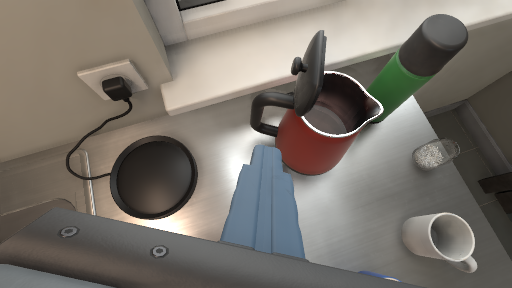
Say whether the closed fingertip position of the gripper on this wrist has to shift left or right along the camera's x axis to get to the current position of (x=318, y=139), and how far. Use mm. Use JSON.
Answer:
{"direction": "right", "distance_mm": 93}

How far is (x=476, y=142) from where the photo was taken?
1.58 m

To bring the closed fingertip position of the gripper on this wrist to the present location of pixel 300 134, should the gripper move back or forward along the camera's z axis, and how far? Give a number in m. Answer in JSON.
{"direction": "forward", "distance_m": 0.234}

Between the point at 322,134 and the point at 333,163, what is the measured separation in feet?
0.47

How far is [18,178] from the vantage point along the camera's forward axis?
566 mm

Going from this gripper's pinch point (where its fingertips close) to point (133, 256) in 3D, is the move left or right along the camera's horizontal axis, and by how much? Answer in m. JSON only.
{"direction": "left", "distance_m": 0.038}

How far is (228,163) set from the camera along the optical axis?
586 mm

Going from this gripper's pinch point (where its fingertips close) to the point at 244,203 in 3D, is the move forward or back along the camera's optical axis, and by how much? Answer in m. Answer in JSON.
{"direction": "back", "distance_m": 0.090}

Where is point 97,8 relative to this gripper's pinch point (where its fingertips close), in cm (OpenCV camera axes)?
(-21.0, -18.6, 12.5)

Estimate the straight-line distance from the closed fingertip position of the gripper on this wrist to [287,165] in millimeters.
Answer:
371

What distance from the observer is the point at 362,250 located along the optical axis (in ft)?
1.74

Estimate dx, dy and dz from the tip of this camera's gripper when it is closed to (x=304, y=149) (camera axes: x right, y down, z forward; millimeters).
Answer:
(80, -3, 261)

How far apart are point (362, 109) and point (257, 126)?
202 mm

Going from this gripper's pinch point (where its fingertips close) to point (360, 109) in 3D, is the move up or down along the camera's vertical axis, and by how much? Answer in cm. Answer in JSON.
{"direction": "up", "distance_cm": 7.4}

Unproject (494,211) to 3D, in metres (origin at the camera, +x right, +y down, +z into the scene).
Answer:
(1.333, 0.377, 1.456)

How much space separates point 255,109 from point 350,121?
20.4 centimetres

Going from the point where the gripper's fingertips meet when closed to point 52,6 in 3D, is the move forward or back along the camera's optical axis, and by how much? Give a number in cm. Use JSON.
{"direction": "forward", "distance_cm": 10.5}

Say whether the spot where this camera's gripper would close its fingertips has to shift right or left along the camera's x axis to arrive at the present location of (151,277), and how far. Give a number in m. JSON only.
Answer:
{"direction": "left", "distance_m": 0.031}

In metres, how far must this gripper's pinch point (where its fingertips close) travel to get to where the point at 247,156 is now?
0.39

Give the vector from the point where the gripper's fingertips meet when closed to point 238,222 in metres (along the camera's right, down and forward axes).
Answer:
(-0.014, 0.018, -0.104)
